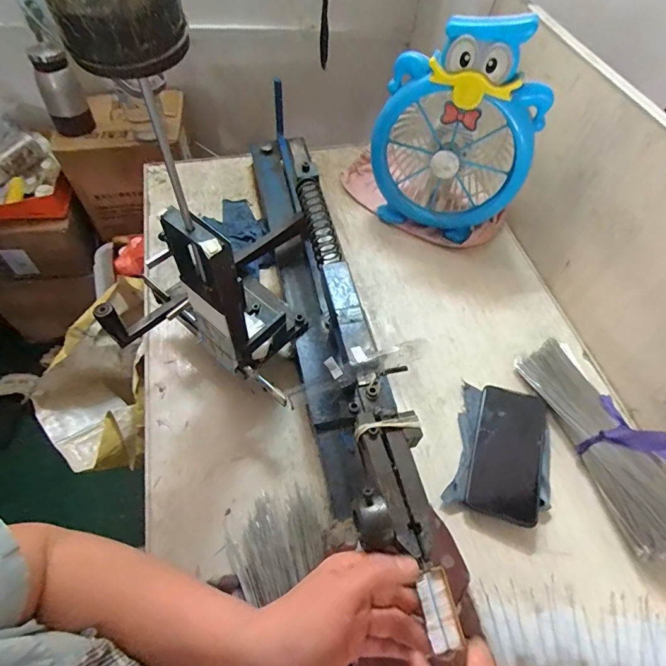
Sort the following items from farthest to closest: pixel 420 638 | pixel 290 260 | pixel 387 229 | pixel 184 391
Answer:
pixel 387 229 > pixel 290 260 > pixel 184 391 > pixel 420 638

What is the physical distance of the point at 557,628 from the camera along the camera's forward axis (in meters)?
0.409

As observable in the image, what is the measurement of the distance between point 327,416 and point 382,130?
427mm

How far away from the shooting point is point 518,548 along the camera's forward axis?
472 millimetres

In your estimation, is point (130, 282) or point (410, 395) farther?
point (130, 282)

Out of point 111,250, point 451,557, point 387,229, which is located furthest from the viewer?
point 111,250

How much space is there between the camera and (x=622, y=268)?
0.551 meters

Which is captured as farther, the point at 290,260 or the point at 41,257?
the point at 41,257

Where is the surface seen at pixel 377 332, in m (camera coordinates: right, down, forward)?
(0.064, -0.001, 0.618)

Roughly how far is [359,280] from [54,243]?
0.869 meters

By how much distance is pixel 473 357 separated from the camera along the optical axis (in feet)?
1.986

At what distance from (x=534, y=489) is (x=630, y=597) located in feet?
0.414

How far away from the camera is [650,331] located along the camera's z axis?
524 mm

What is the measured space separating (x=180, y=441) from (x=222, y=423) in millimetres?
53

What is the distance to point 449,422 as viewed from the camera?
21.44 inches

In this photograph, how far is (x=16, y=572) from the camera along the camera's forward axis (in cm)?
26.3

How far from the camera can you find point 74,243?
1105 millimetres

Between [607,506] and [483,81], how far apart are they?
1.725 ft

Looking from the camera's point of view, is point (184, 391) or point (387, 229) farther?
point (387, 229)

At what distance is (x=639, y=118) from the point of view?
0.498 metres

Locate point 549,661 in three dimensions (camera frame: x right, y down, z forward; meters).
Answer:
(0.201, 0.306, 0.398)

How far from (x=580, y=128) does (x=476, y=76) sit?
0.171m

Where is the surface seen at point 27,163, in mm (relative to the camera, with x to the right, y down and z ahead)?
(-750, -415, 1049)
